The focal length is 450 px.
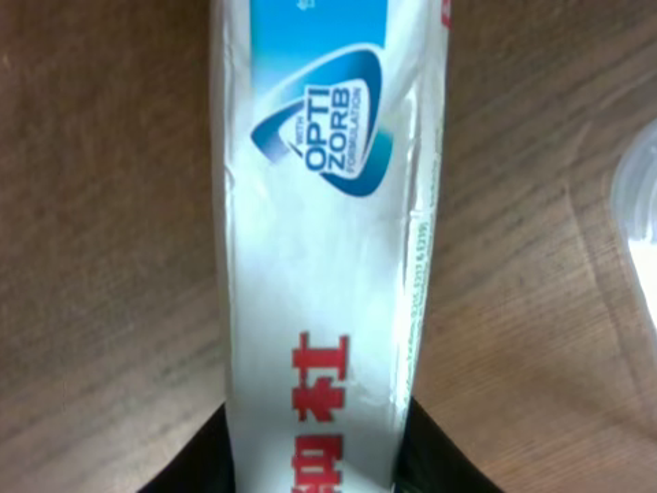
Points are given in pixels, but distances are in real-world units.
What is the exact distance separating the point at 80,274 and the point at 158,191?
28 millimetres

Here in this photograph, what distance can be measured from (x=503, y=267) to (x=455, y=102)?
4.3 centimetres

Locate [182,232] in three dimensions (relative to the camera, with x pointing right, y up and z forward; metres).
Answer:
(-0.034, 0.003, 0.105)

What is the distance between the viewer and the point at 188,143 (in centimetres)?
9.9

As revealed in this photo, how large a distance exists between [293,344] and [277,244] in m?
0.01

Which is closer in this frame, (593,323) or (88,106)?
(88,106)

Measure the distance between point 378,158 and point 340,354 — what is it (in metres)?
0.03

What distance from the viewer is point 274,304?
0.208 ft

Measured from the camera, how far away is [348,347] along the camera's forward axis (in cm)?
6.5

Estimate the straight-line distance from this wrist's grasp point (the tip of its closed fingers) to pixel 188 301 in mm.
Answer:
41

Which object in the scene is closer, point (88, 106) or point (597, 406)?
point (88, 106)

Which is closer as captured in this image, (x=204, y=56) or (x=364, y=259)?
(x=364, y=259)

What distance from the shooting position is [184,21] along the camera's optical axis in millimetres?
92

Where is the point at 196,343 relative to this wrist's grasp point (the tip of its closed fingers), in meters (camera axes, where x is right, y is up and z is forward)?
(-0.032, 0.009, 0.018)

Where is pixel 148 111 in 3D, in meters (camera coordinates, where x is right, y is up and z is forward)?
(-0.039, 0.029, 0.097)

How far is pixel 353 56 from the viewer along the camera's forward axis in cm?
5.8

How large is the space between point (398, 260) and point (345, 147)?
1.8 cm

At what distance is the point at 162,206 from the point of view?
0.10 metres

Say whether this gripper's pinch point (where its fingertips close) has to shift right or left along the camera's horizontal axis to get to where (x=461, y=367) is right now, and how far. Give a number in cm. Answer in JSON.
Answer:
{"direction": "right", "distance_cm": 3.8}

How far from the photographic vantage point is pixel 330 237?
62 millimetres

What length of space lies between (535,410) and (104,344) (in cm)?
11.9

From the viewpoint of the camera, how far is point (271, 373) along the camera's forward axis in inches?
2.57

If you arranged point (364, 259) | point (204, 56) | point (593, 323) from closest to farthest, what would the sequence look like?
point (364, 259) < point (204, 56) < point (593, 323)

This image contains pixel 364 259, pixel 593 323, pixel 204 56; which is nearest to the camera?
pixel 364 259

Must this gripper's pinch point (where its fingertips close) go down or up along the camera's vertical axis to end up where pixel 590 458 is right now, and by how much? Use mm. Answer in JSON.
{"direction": "down", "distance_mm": 30}

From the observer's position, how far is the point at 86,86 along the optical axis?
94 millimetres

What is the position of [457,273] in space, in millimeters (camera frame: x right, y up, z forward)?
(33, -7, 113)
